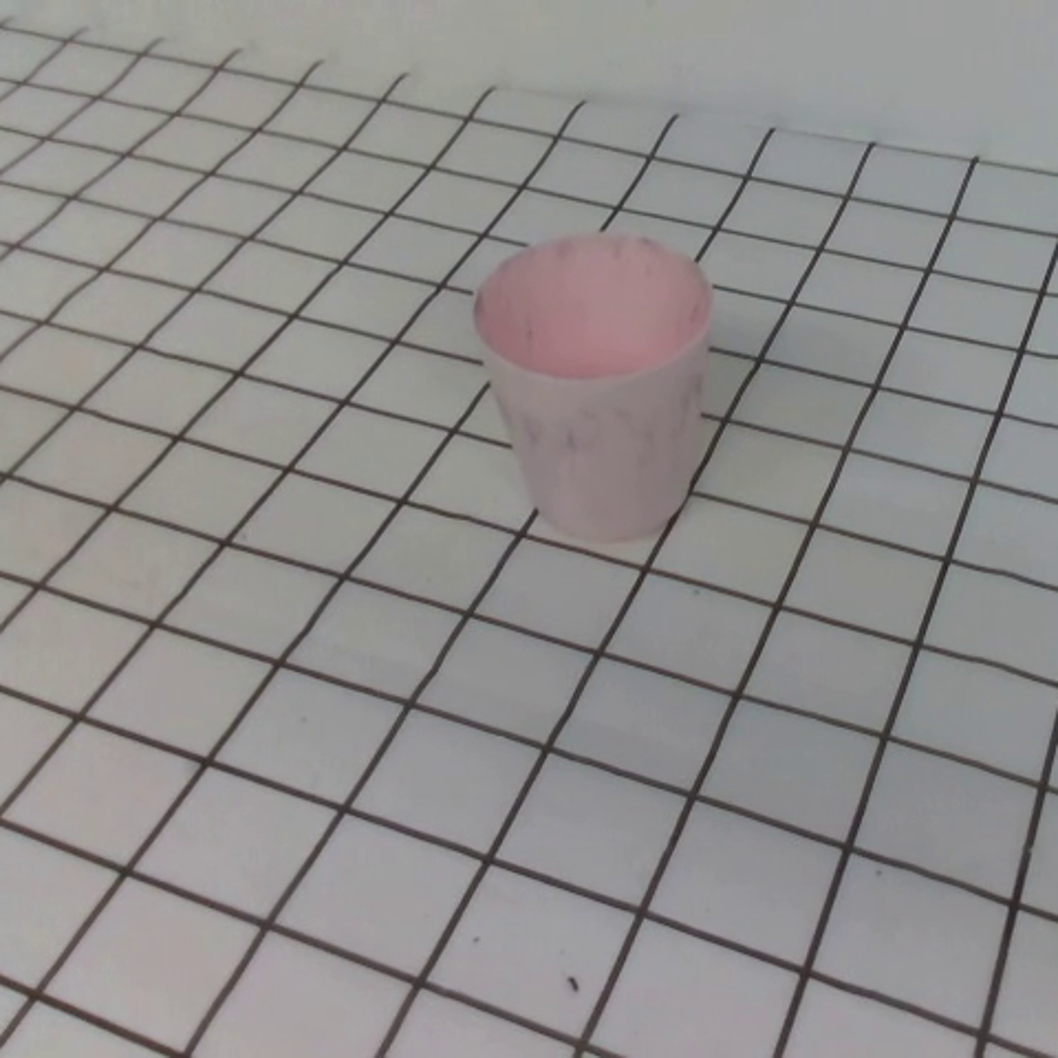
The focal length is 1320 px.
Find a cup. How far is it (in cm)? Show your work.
Pixel: (591, 320)
Edge pixels: (592, 236), (592, 538)
Span in pixels = 538 - 236 = 302 px
Physical span ≈ 10.6 cm
Distance = focal length · physical span / span in pixels = 1320 · 10.6 / 302 = 46.3 cm
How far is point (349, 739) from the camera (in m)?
0.431
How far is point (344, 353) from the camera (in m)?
0.556
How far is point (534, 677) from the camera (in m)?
0.446
